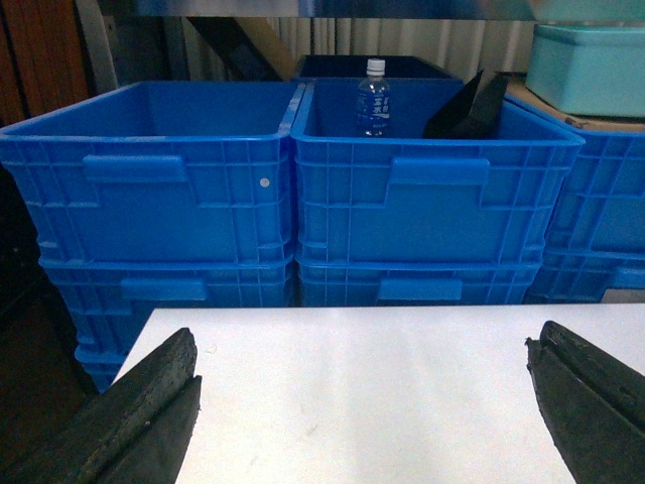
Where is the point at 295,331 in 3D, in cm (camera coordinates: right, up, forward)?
(-4.1, -9.2, 47.1)

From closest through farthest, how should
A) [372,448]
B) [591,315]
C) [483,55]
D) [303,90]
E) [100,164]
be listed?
[372,448], [100,164], [591,315], [303,90], [483,55]

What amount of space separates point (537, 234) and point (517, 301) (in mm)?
100

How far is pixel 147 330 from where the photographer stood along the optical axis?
471 mm

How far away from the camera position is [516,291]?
1.720ft

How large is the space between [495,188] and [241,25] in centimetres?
98.0

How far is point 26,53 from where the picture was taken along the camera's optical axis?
0.683 metres

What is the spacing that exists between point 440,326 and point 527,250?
14.1 centimetres

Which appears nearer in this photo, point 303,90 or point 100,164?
point 100,164

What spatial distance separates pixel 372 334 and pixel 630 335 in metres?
0.297

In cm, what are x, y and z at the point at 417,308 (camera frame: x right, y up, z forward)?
(10.8, -7.1, 50.9)

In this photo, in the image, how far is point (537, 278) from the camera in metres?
0.557

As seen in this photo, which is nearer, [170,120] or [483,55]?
[170,120]

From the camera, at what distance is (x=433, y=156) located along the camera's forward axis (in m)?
0.423

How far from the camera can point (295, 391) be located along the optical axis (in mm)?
397

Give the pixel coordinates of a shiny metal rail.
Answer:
[303,7]

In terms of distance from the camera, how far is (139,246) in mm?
475

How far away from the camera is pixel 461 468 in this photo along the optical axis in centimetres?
33.0
